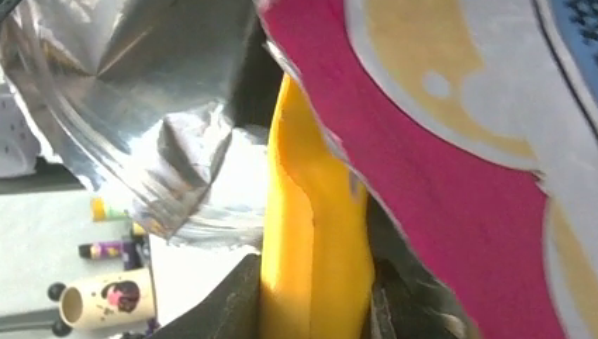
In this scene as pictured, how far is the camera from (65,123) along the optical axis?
0.215 m

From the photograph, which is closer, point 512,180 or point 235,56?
point 512,180

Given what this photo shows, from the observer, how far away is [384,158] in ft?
0.382

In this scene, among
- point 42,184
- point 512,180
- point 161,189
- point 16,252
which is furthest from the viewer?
point 16,252

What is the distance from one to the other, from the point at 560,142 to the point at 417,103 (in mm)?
29

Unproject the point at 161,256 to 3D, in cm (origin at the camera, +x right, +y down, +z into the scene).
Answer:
(-53.9, 34.5, 243.8)

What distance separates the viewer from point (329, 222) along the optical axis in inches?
4.85

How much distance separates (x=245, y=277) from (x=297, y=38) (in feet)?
0.158

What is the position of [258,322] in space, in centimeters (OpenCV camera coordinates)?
(-0.7, 2.9, 11.4)

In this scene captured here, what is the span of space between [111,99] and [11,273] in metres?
2.617

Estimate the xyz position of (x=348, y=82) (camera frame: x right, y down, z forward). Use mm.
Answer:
(10, -17, 119)

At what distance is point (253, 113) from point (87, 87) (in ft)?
0.199

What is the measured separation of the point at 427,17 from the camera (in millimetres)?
120

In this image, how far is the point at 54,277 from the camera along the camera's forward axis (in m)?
2.568

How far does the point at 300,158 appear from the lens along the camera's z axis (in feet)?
0.420

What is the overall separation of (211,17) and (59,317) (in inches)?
100.94

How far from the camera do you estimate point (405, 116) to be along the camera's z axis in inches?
4.67

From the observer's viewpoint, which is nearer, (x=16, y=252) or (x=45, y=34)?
(x=45, y=34)

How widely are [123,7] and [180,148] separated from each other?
0.052 metres

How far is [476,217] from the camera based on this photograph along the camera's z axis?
0.114 metres

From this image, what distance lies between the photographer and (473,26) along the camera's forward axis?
0.397ft

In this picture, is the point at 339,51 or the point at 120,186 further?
the point at 120,186

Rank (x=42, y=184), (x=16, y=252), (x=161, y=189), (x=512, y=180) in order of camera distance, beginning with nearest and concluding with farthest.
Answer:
(x=512, y=180), (x=161, y=189), (x=42, y=184), (x=16, y=252)
